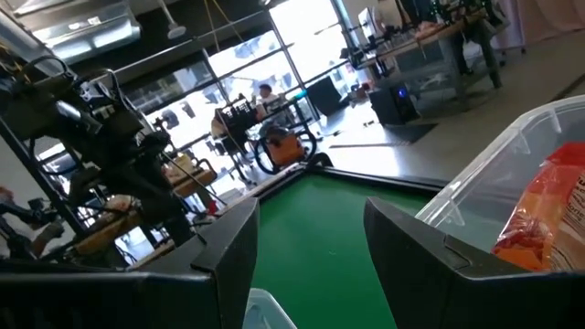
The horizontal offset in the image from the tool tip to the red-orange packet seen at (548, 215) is 14 cm to the right.
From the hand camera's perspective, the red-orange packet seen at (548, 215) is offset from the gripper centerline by 3 cm down.
